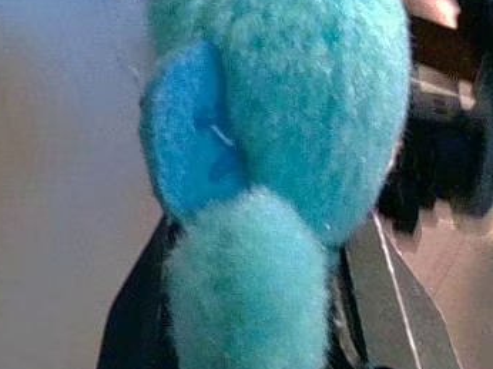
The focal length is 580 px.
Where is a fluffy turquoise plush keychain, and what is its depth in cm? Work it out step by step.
Location: (275, 106)
Opposite edges: (143, 144), (389, 160)
Size in the image = √((389 − 143)² + (160 − 144)²) = 247 px
Physical size ≈ 3.0 cm
Distance = focal length × physical size / size in the image = 580 × 3.0 / 247 = 7.0 cm
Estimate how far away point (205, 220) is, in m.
0.062
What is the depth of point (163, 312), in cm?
7.1
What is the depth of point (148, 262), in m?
0.079
